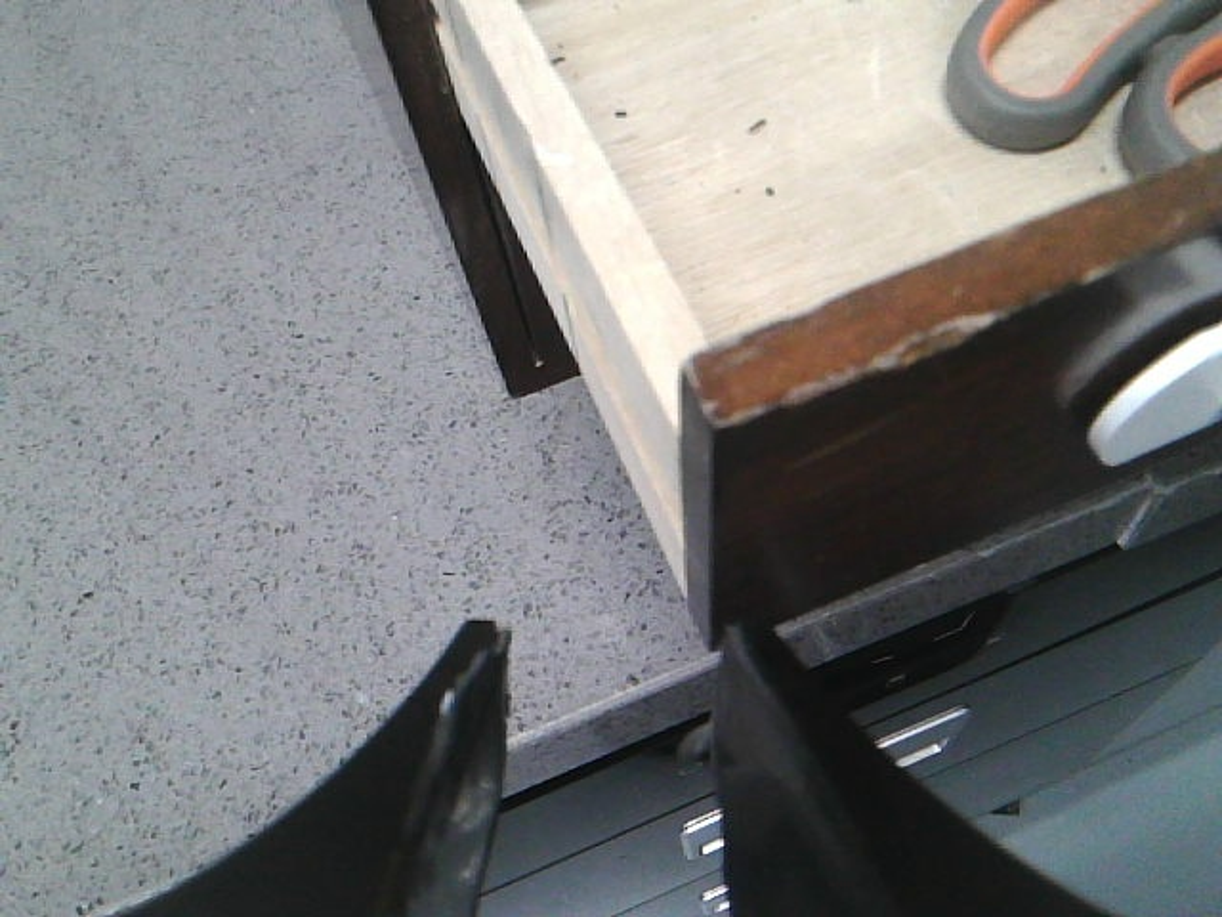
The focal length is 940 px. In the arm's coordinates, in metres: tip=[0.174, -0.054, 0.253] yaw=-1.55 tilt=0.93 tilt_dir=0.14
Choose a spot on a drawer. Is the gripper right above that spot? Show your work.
Drawer: pixel (854, 325)
Where the gripper would land: (683, 860)
Error right in the picture ≈ 0.029 m
Error up in the picture ≈ 0.024 m
Picture right, in the arm's axes = (cos(yaw), sin(yaw)) = (cos(-1.55), sin(-1.55)) = (0.021, -1.000)
Picture up, in the arm's axes = (-sin(yaw), cos(yaw)) = (1.000, 0.021)
Move = error right × picture right + error up × picture up = 0.029 × (0.021, -1.000) + 0.024 × (1.000, 0.021) = (0.025, -0.028) m
Target = tip + move = (0.174, -0.054) + (0.025, -0.028) = (0.199, -0.082) m
Length of the move = √(0.025² + (-0.028)²) = 0.038 m
Lined up (within 0.02 m)? 0.038 ≥ 0.02, so no
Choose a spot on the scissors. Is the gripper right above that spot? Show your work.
Scissors: pixel (1169, 48)
Where the gripper would land: (683, 860)
Error right in the picture ≈ 0.113 m
Error up in the picture ≈ 0.139 m
Picture right, in the arm's axes = (cos(yaw), sin(yaw)) = (cos(-1.55), sin(-1.55)) = (0.021, -1.000)
Picture up, in the arm's axes = (-sin(yaw), cos(yaw)) = (1.000, 0.021)
Move = error right × picture right + error up × picture up = 0.113 × (0.021, -1.000) + 0.139 × (1.000, 0.021) = (0.141, -0.110) m
Target = tip + move = (0.174, -0.054) + (0.141, -0.110) = (0.315, -0.164) m
Length of the move = √(0.141² + (-0.110)²) = 0.179 m
Lined up (within 0.02 m)? 0.179 ≥ 0.02, so no
